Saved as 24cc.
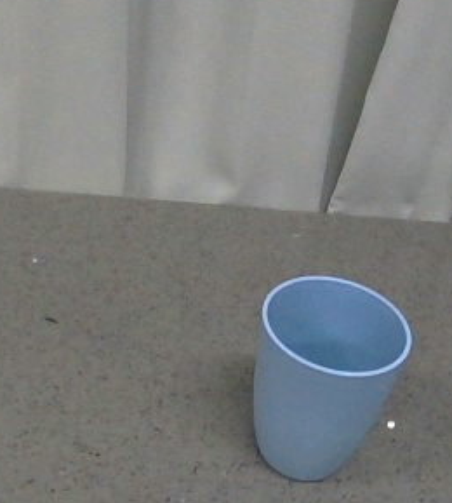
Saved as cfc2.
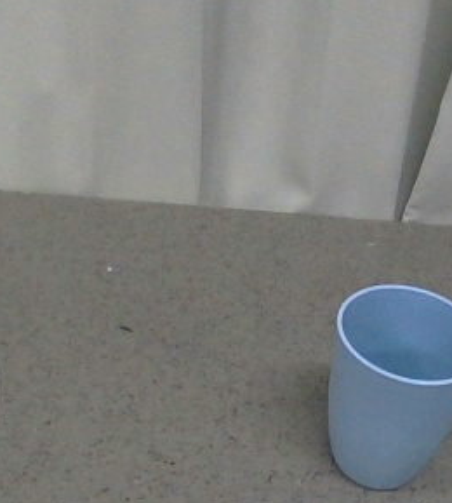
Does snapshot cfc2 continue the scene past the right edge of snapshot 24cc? no
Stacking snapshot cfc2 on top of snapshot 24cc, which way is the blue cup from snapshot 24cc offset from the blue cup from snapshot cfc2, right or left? left
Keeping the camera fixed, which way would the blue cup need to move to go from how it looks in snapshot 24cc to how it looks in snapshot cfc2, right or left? right
